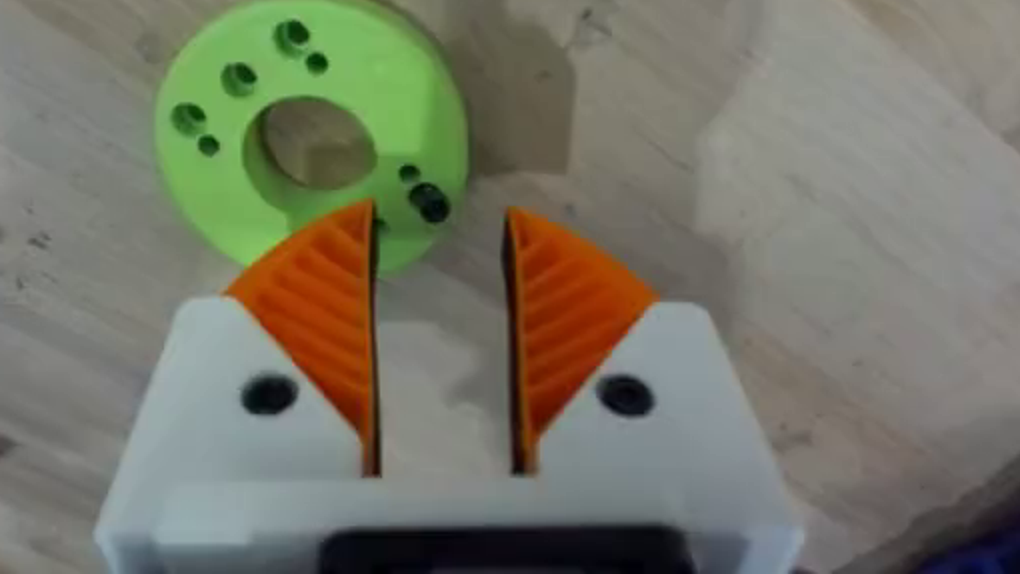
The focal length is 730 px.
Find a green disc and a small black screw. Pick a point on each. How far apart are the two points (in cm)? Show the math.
Green disc: pixel (307, 43), depth ≈ 19.4 cm
Small black screw: pixel (627, 397), depth ≈ 13.8 cm
Difference across the image ≈ 10.5 cm
Depth difference = 19.4 - 13.8 = 5.6 cm
Total distance = sqrt(difference across the image^2 + depth difference^2) = sqrt(10.5^2 + 5.6^2) = 11.9 cm
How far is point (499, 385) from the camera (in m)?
0.27
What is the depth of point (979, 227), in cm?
22.8
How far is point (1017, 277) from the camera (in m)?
0.24
